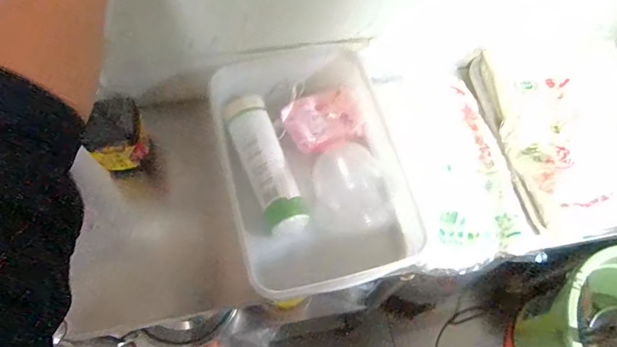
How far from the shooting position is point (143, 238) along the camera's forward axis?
0.984 m

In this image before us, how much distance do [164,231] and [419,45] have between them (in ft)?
2.210

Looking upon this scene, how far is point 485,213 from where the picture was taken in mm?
709

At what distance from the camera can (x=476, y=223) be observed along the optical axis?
0.700 m

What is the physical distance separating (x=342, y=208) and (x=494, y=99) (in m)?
0.371

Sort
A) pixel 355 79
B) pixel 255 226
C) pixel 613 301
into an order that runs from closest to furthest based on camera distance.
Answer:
pixel 255 226 → pixel 355 79 → pixel 613 301

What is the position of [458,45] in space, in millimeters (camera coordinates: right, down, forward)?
(276, -236, 818)

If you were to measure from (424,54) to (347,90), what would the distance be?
16.4 cm

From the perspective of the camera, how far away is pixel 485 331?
4.469ft

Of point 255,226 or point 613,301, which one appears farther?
point 613,301

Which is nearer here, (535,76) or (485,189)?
(485,189)

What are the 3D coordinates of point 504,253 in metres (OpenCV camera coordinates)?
(0.315, 0.128, 0.714)

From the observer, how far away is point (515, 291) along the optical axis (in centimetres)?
131.2

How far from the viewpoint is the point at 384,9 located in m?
0.731

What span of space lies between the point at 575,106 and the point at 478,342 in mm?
870

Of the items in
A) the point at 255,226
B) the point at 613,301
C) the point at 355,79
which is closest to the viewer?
the point at 255,226

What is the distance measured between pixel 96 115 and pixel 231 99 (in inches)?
8.54

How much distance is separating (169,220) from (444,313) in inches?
35.43

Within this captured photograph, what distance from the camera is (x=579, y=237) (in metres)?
0.741

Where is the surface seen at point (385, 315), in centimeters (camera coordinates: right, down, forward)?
(23.7, 44.1, 138.0)

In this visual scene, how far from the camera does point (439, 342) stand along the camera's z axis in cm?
136.9

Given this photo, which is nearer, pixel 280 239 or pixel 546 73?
pixel 280 239

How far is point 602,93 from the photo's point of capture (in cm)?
76.5
